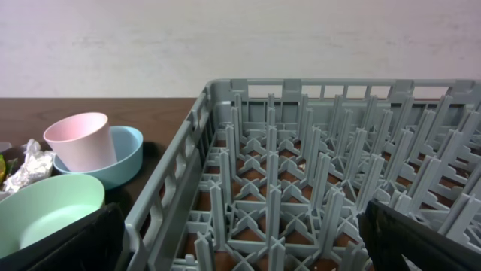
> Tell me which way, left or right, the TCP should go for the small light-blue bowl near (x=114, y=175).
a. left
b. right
a.
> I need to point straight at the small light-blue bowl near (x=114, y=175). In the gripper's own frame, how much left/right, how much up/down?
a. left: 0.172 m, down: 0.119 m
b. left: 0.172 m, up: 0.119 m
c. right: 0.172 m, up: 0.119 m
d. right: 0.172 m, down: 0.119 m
a.
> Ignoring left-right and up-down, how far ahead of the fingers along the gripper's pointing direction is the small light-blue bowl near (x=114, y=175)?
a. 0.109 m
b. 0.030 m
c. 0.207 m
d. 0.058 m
c.
